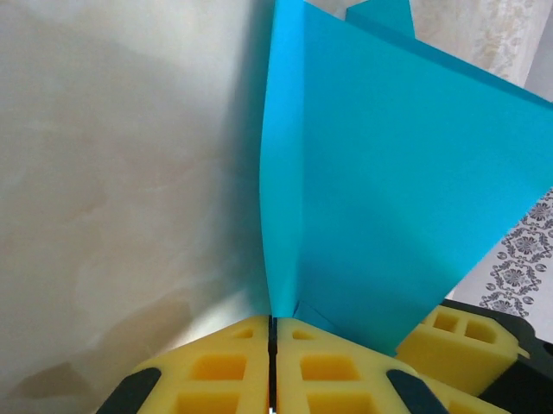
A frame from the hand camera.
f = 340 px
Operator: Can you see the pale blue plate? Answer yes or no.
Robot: no
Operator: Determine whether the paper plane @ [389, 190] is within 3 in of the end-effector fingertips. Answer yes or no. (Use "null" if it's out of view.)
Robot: yes
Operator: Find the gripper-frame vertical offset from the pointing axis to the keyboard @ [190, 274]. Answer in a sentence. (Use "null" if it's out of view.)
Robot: null
